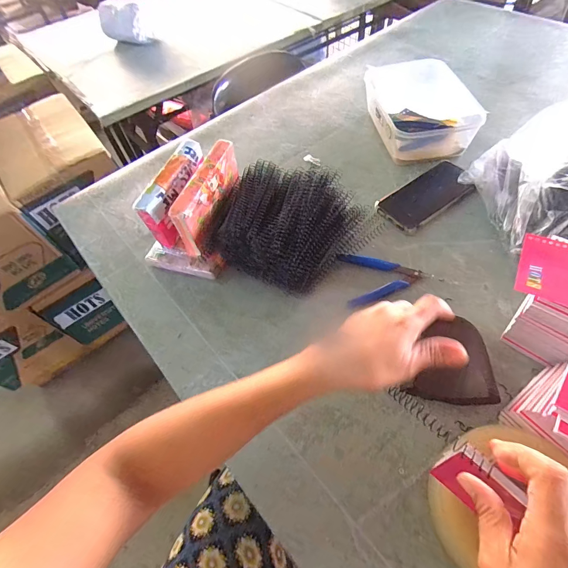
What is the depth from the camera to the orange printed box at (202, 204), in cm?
50.4
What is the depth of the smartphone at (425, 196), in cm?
56.0
